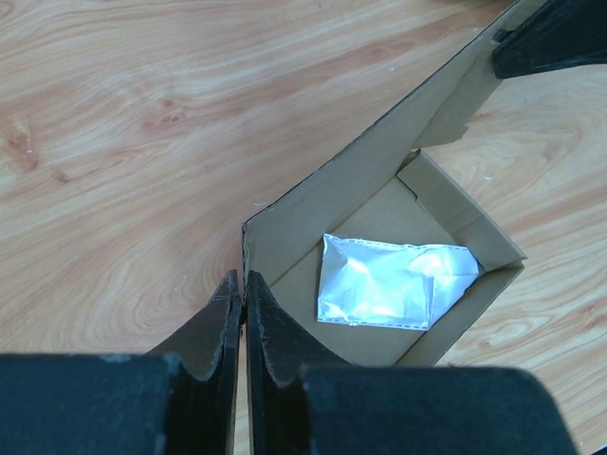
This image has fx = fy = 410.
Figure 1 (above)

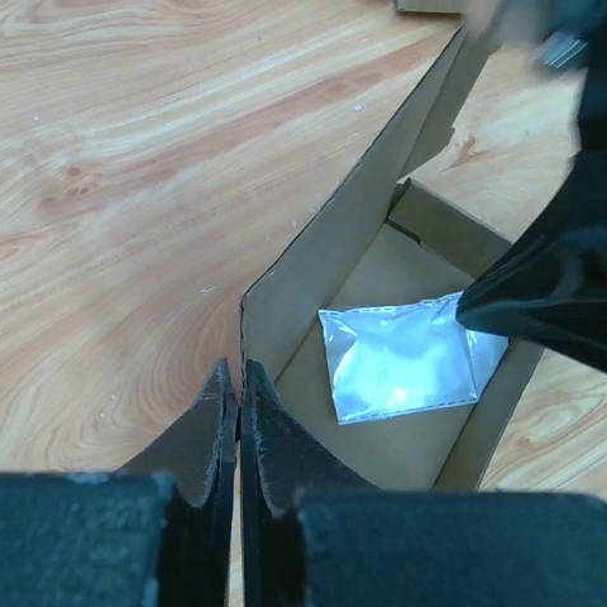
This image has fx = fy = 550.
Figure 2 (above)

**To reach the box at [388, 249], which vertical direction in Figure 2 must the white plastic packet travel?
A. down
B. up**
B

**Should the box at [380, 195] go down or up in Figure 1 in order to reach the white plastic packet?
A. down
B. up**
A

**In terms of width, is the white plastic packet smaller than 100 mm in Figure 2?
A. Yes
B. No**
A

